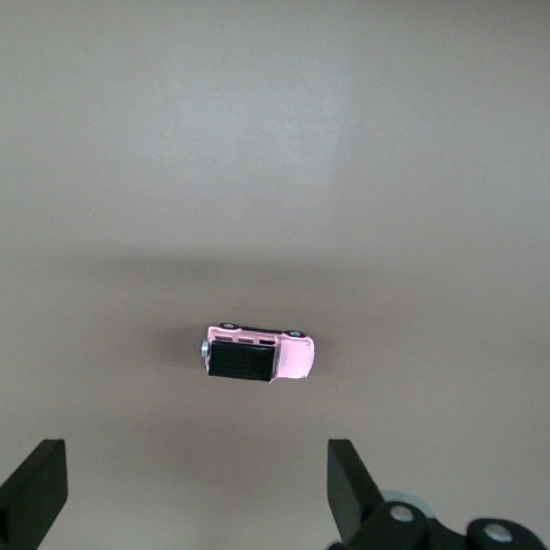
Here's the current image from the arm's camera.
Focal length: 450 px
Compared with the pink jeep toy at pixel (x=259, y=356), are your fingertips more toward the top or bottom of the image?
bottom
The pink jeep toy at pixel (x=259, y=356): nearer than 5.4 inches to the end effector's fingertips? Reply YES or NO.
NO
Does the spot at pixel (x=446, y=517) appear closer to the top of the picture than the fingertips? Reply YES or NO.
NO
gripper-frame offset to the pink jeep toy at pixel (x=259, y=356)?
1.8 inches right; 2.0 inches down; 12.6 inches forward
